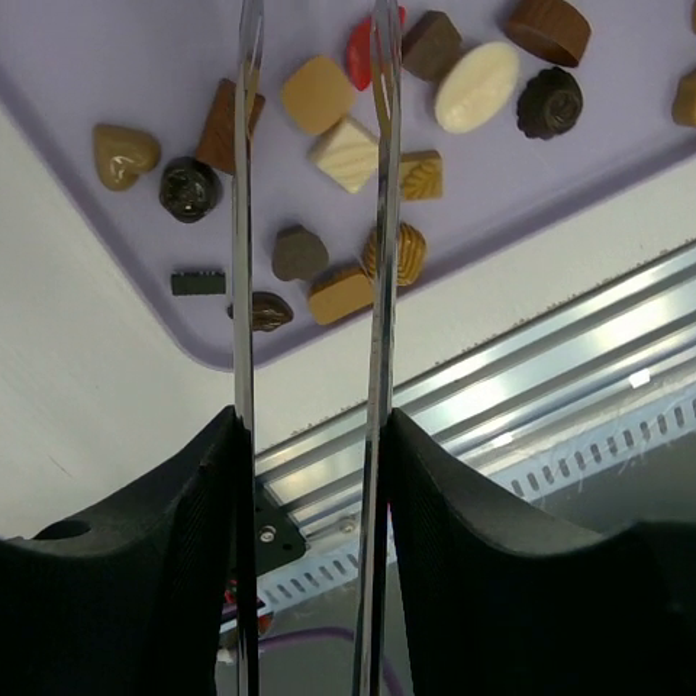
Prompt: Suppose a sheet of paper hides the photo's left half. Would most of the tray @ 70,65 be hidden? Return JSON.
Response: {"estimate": "yes"}

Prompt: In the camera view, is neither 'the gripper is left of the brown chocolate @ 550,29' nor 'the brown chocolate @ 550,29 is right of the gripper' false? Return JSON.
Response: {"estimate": "yes"}

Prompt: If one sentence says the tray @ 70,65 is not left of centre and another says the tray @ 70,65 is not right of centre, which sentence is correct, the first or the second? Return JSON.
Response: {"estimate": "the second"}

